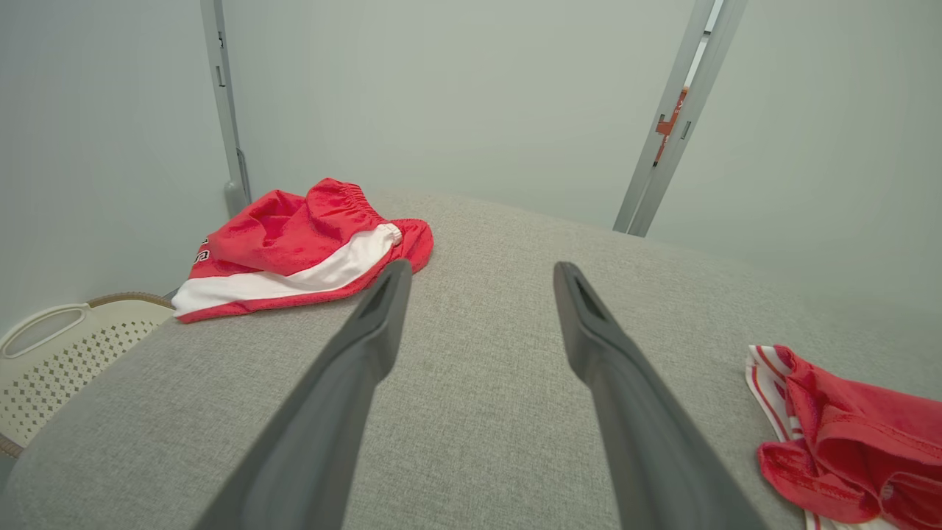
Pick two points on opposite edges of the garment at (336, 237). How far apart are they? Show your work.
Actual span ≈ 21.6 cm
Opposite edges: (191, 270), (418, 219)
Span in pixels = √((418 − 191)² + (270 − 219)²) = 233 px
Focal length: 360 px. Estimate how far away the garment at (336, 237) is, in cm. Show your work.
Distance = focal length × actual span ÷ span in pixels = 360 × 21.6 ÷ 233 = 33.4 cm
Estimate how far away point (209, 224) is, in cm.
72.9
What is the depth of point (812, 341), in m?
0.334
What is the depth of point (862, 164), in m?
0.660
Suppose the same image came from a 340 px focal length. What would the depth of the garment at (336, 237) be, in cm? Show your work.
Distance = focal length × actual span ÷ span in pixels = 340 × 21.6 ÷ 233 = 31.5 cm
